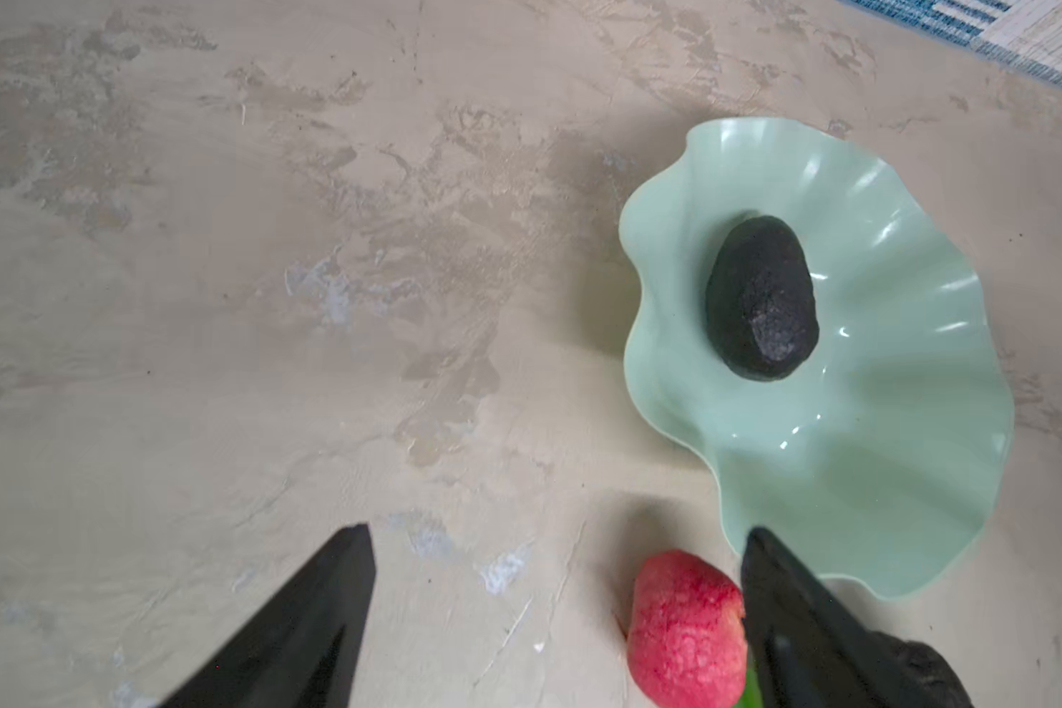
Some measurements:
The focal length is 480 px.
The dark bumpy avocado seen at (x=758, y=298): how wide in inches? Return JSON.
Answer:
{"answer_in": 2.2}
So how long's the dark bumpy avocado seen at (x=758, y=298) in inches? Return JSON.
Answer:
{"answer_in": 3.3}
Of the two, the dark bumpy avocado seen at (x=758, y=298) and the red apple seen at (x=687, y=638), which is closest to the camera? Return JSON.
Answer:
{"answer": "red apple"}
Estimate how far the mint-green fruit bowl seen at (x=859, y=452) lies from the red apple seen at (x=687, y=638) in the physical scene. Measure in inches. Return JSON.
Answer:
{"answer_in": 6.2}
